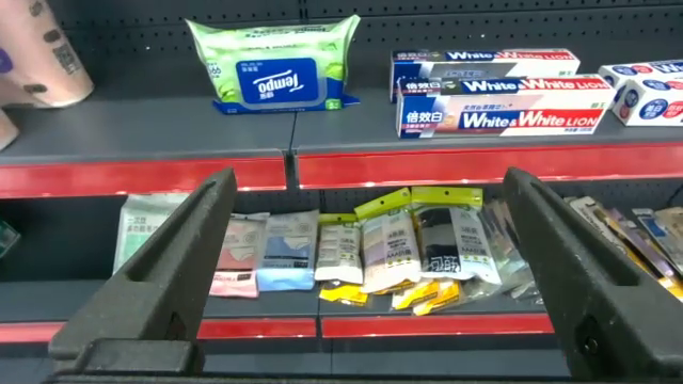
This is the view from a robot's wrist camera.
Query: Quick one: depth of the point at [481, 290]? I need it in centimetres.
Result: 63.9 centimeters
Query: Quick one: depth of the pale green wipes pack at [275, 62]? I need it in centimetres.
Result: 40.2 centimeters
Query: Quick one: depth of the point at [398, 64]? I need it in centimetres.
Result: 42.6 centimeters
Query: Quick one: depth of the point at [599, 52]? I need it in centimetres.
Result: 55.2 centimeters
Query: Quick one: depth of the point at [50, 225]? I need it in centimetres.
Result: 86.6 centimeters
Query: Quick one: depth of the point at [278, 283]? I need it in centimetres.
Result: 71.8 centimeters
